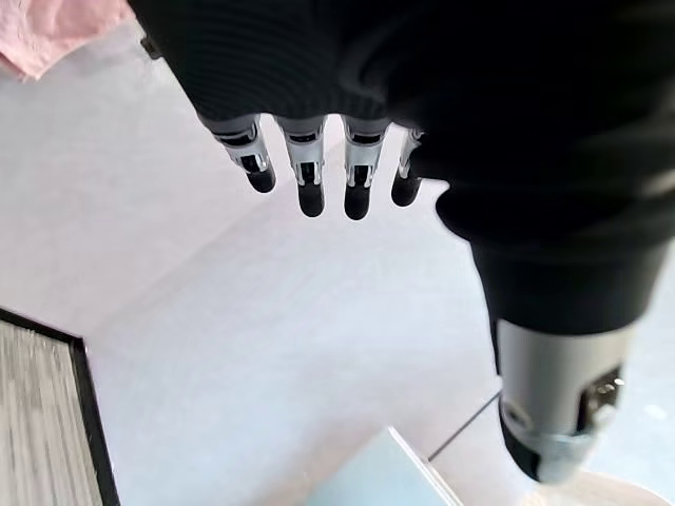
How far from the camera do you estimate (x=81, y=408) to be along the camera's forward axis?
37.19 inches

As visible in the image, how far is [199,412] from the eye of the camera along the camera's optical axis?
878 mm

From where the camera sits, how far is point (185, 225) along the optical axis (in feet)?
3.650

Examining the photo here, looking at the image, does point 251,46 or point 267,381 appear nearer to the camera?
point 251,46

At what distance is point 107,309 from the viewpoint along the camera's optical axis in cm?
114.9

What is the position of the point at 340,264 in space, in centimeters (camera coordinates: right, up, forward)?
(-2.0, 2.5, 108.3)

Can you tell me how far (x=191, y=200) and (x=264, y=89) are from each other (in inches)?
44.08

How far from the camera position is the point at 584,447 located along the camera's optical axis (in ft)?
0.321

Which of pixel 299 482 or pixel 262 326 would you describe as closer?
pixel 299 482

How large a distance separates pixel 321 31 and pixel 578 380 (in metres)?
0.092

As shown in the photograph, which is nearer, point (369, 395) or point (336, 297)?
point (369, 395)

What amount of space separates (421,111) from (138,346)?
3.975 ft

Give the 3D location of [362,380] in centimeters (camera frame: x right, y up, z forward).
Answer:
(4.2, -28.1, 85.2)

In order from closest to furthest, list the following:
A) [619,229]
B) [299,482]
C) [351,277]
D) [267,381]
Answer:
1. [619,229]
2. [299,482]
3. [267,381]
4. [351,277]

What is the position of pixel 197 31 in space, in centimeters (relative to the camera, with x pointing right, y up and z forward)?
(-3.0, 4.8, 6.6)

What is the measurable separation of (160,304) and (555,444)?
1.238 m

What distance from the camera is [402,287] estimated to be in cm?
98.8

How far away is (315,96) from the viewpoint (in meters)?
0.087

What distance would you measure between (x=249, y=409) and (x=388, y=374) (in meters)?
0.374

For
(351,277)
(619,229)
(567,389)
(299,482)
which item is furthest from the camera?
(351,277)

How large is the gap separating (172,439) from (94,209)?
67.4 cm

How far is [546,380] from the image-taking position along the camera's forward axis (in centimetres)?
7.8

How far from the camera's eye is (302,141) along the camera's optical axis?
0.137m
